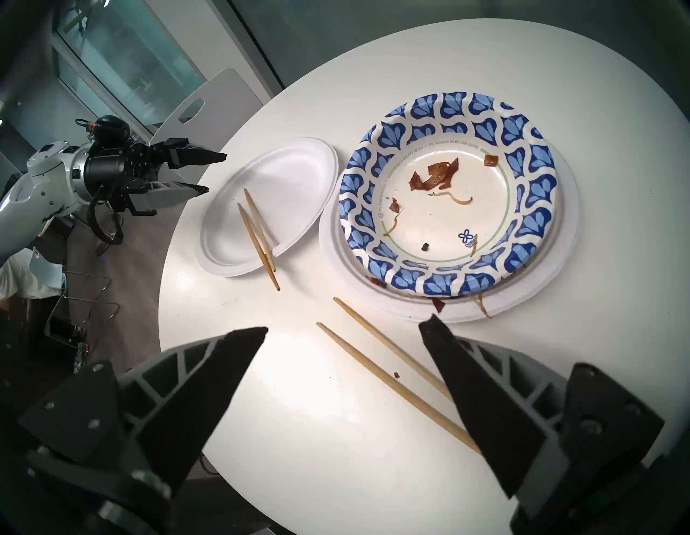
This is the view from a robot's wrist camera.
To fit around the blue-patterned plate at column 439, row 127, the fingers should spread 18 centimeters.
Of the blue-patterned plate at column 439, row 127 and the white plate at column 291, row 181, the shallower in depth is the blue-patterned plate.
